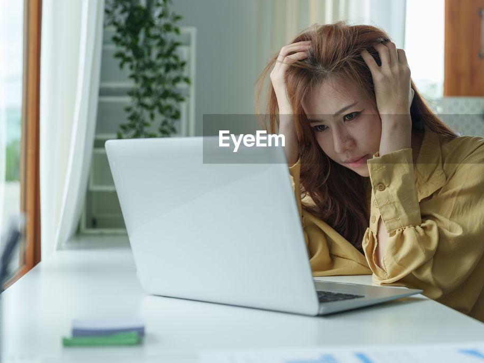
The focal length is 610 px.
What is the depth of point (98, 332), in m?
0.617
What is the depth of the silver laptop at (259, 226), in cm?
73.2
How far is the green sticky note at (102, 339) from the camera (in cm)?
60.9
